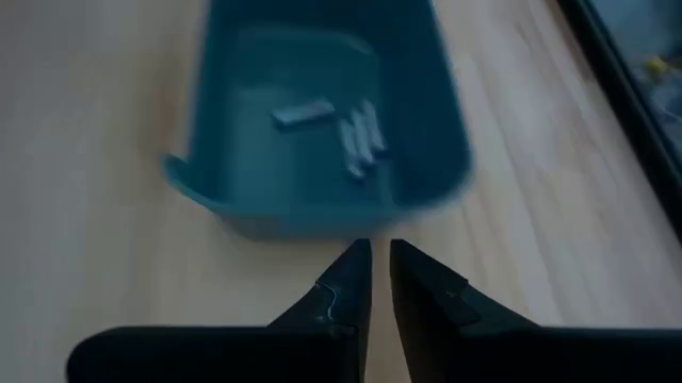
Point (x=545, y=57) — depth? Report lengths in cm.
Maybe 34.0cm.
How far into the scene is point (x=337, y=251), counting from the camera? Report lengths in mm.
Estimated at 220mm.
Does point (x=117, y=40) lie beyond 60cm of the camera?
No
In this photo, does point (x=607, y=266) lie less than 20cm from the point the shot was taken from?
No
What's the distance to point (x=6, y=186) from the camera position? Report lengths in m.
0.199m, roughly.
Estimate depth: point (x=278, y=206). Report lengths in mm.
Close to 221mm.
